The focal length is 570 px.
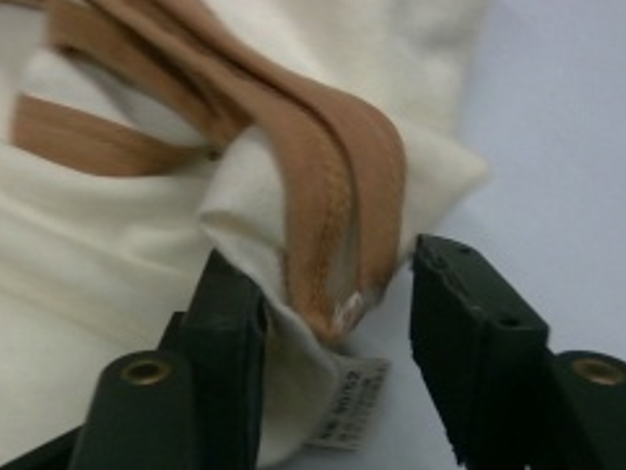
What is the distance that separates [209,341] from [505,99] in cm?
12.5

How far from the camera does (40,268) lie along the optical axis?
0.322ft

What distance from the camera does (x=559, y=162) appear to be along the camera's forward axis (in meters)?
0.16

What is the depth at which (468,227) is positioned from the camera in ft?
0.47

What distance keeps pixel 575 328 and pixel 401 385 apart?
60 millimetres

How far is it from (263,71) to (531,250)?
0.284 feet

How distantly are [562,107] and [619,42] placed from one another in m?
0.04

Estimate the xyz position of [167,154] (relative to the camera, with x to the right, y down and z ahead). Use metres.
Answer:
(-0.030, -0.016, 0.115)

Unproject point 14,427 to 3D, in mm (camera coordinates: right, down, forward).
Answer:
(-47, 30, 87)

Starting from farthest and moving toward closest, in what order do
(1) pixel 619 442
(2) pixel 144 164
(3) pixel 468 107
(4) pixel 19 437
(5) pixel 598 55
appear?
(5) pixel 598 55
(3) pixel 468 107
(2) pixel 144 164
(4) pixel 19 437
(1) pixel 619 442

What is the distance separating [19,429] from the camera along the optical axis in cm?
8.6

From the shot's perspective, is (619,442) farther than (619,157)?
No

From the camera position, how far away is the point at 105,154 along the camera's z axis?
0.368 ft

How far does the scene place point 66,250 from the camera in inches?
3.96

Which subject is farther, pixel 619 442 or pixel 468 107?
pixel 468 107

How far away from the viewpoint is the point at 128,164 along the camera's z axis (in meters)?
0.11

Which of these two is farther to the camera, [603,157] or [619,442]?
[603,157]

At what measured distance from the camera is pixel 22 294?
9.8cm

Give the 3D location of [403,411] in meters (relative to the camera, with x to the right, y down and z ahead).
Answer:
(0.018, 0.035, 0.112)

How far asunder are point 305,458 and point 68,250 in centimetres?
5.8

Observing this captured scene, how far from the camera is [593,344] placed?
0.14 meters

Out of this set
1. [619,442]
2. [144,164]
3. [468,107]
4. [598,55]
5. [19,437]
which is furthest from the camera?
[598,55]
